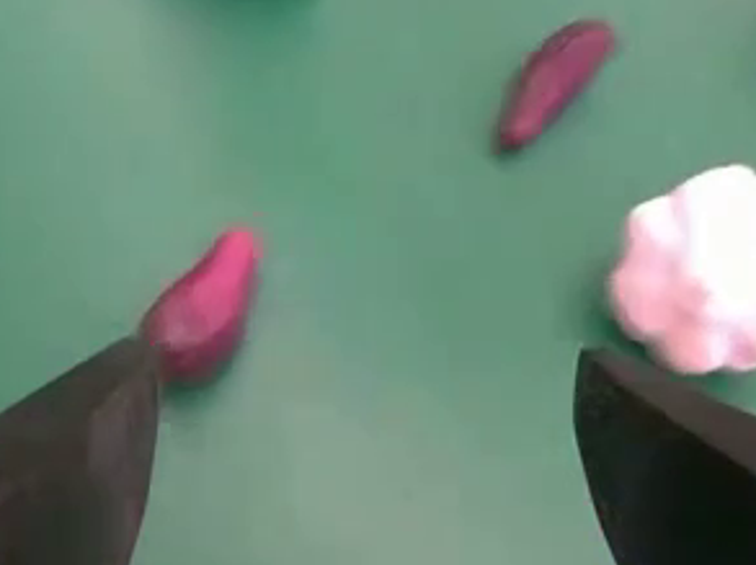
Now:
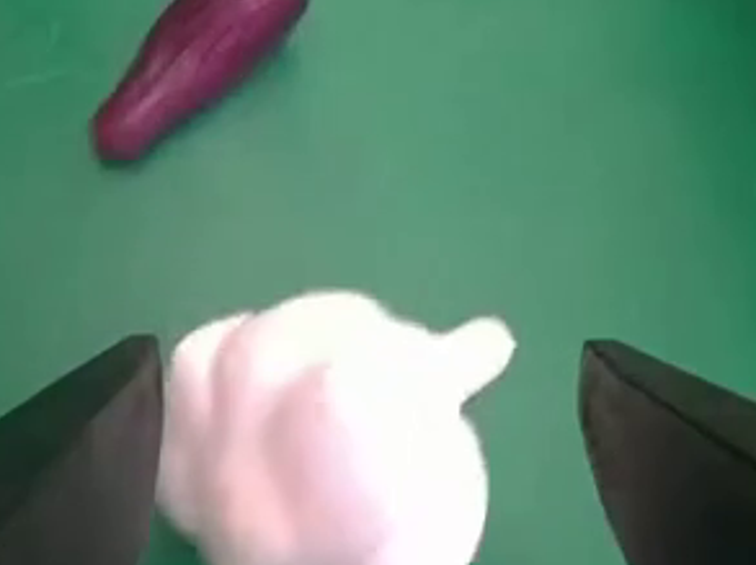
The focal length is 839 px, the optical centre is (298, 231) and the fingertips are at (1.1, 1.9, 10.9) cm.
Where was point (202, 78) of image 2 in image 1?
[559, 97]
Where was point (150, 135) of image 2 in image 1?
[534, 136]
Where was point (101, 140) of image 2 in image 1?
[506, 140]
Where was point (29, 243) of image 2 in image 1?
[472, 208]
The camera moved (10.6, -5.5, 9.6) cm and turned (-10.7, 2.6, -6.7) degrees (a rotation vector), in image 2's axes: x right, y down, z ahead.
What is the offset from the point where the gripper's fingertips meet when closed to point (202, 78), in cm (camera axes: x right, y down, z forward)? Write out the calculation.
In image 1: (559, 97)
Lens distortion: small
Corrected for the turn = (559, 97) rotated by (10.7, -2.6, 6.7) degrees = (552, -36)
Parallax in x = 552 − 202 = 350 px
Pixels from centre = 552 − 298 = 254 px
Depth = (focal length × move right − pixels from centre × move ahead) ÷ parallax = (839 × 10.6 − 254 × 9.6) ÷ 350 = (8893.4 − 2438.4) ÷ 350 = 6455 ÷ 350 = 18.4 cm
Right of the camera = (x − centre x) × depth ÷ focal length = (202 − 298) × 18.4 ÷ 839 = -2.1 cm
Down from the camera = (y − centre y) × depth ÷ focal length = (78 − 231) × 18.4 ÷ 839 = -3.4 cm
Offset = (right, down, depth) − fingertips = (-2.1, -3.4, 18.4) − (1.1, 1.9, 10.9) = (-3.2, -5.3, 7.5) cm
Between the fingers? no
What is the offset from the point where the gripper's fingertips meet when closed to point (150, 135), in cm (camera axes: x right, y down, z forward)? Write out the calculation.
In image 1: (534, 136)
Lens distortion: small
Corrected for the turn = (534, 136) rotated by (10.7, -2.6, 6.7) degrees = (520, 2)
Parallax in x = 520 − 150 = 370 px
Pixels from centre = 520 − 298 = 222 px
Depth = (focal length × move right − pixels from centre × move ahead) ÷ parallax = (839 × 10.6 − 222 × 9.6) ÷ 370 = (8893.4 − 2131.2) ÷ 370 = 6762.2 ÷ 370 = 18.3 cm
Right of the camera = (x − centre x) × depth ÷ focal length = (150 − 298) × 18.3 ÷ 839 = -3.2 cm
Down from the camera = (y − centre y) × depth ÷ focal length = (135 − 231) × 18.3 ÷ 839 = -2.1 cm
Offset = (right, down, depth) − fingertips = (-3.2, -2.1, 18.3) − (1.1, 1.9, 10.9) = (-4.3, -4.0, 7.4) cm
Between the fingers? no
